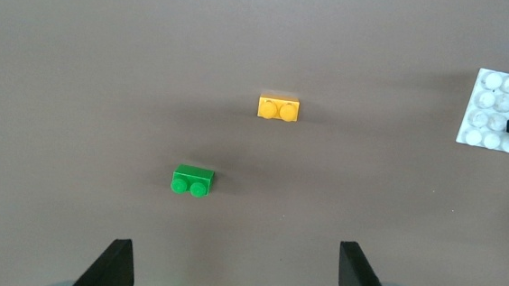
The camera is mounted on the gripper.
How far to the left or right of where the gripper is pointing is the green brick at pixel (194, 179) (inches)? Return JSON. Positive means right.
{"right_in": -4.0}
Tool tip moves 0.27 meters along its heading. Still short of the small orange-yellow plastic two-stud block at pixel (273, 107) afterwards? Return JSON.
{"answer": true}
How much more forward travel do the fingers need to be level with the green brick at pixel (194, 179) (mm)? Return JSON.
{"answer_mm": 419}
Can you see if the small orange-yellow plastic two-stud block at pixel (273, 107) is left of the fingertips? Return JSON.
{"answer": false}
